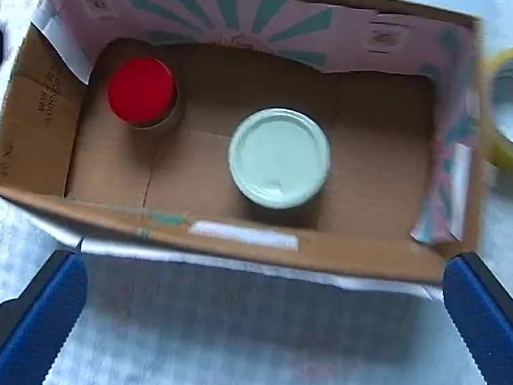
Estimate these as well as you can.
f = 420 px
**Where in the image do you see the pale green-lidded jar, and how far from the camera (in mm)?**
(278,157), 293 mm

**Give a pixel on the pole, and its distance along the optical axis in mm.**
not found

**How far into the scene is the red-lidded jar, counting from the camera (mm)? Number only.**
308

